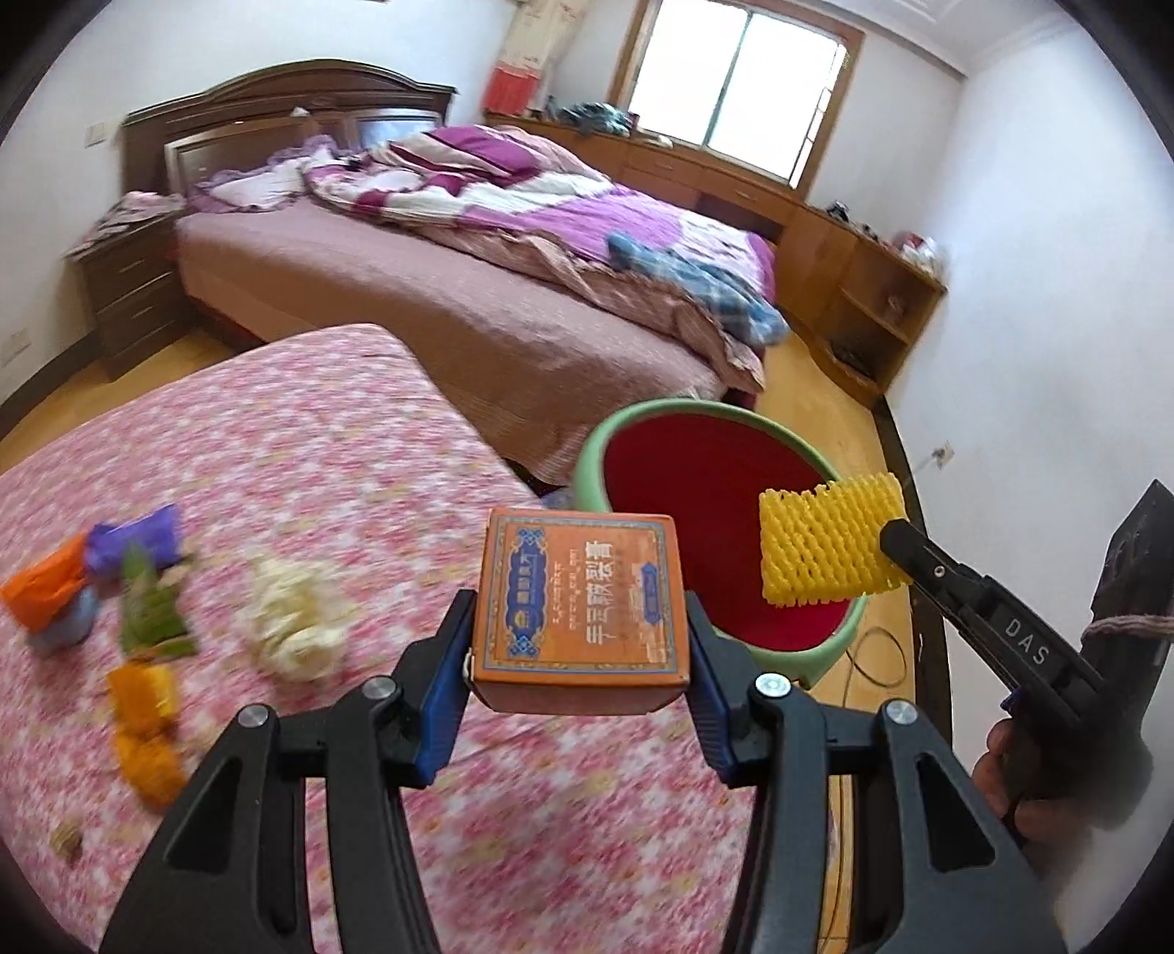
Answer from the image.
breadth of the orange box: 47 millimetres.
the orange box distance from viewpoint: 96 millimetres.
